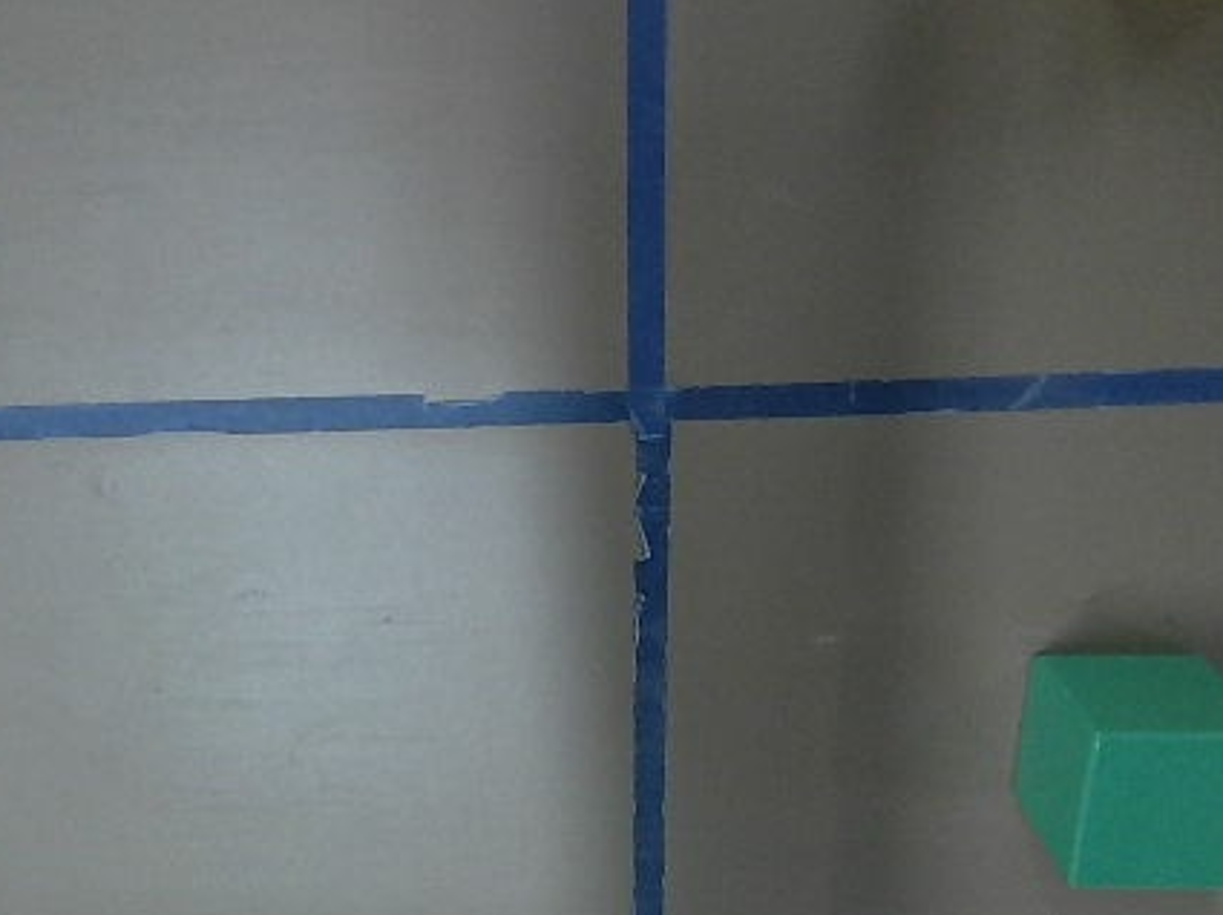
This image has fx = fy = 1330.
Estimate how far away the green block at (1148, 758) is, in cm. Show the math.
Real size ≈ 6.5 cm
Opposite edges: (1148, 657), (1148, 887)
Apparent size = 887 − 657 = 230 px
Depth = focal length × real size / apparent size = 1330 × 6.5 / 230 = 37.6 cm
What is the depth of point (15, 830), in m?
0.435
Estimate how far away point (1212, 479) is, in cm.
37.3
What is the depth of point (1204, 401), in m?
0.365
